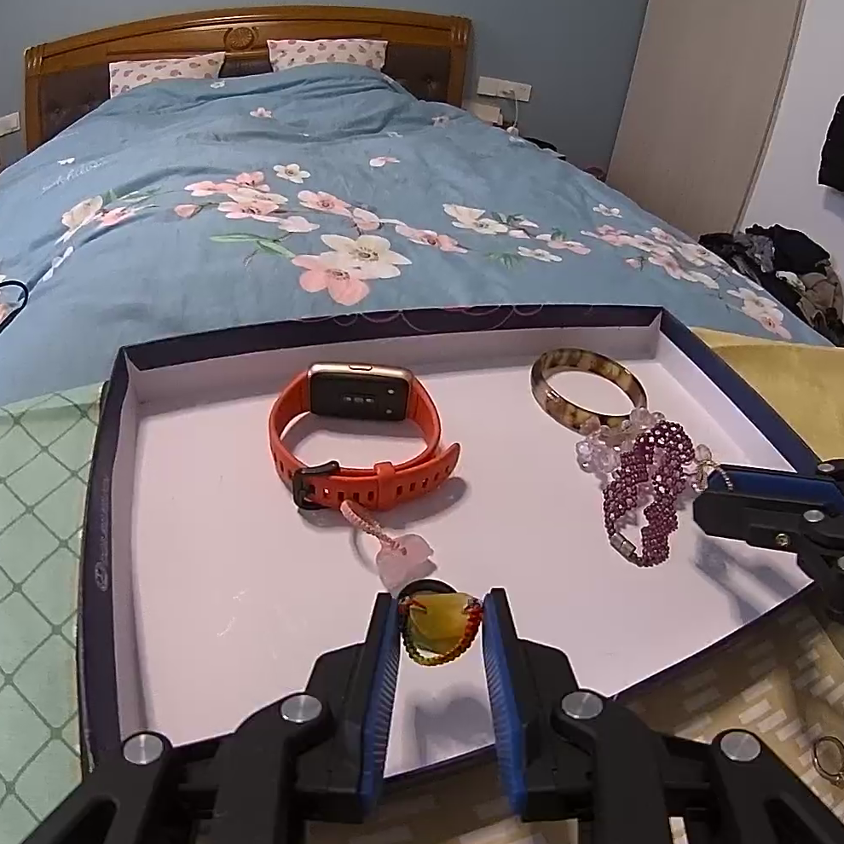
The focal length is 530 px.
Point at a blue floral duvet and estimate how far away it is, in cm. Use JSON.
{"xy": [306, 191], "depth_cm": 64.6}
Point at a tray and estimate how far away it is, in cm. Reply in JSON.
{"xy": [216, 592], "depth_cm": 15.6}
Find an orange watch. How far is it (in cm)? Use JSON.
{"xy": [363, 391], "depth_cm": 21.0}
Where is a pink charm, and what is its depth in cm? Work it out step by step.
Pixel: (401, 561)
Edge pixels: (379, 573), (428, 544)
Apparent size = sqrt((428 - 379)^2 + (573 - 544)^2) = 57 px
Actual size: about 1.9 cm
Depth = focal length * actual size / apparent size = 530 * 1.9 / 57 = 17.7 cm
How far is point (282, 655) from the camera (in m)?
0.145
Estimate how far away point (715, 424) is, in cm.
26.6
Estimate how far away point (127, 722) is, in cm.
10.9
